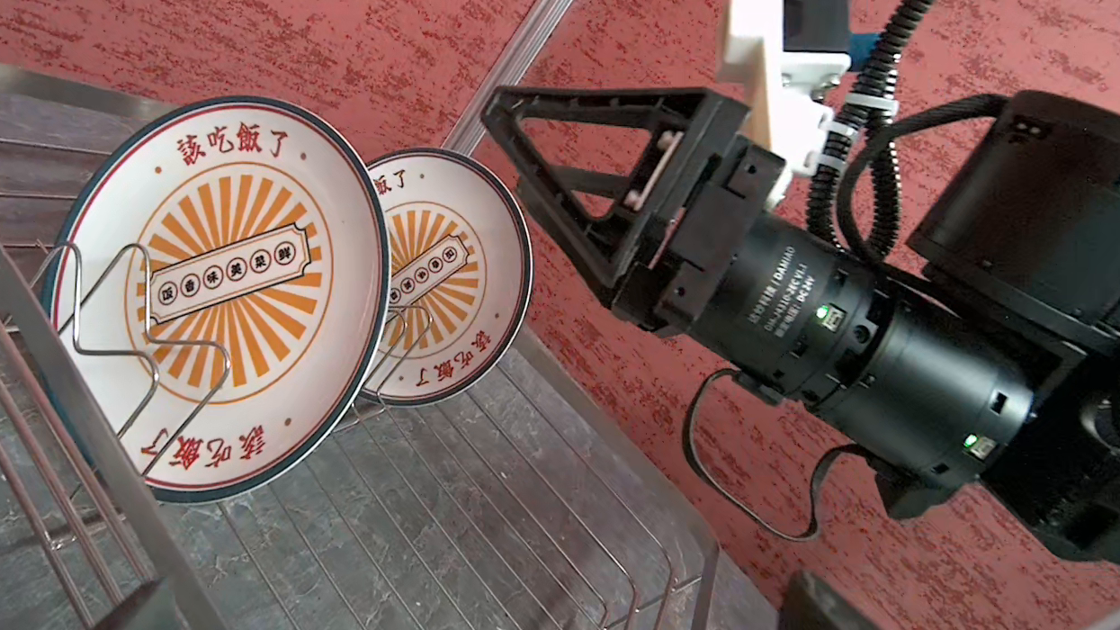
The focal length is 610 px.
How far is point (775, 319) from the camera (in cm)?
21.2
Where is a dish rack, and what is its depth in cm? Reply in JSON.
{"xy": [440, 601], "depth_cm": 36.0}
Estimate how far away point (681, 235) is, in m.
0.20
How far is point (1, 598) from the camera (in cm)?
23.1
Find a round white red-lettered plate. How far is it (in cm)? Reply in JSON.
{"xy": [236, 185], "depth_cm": 30.1}
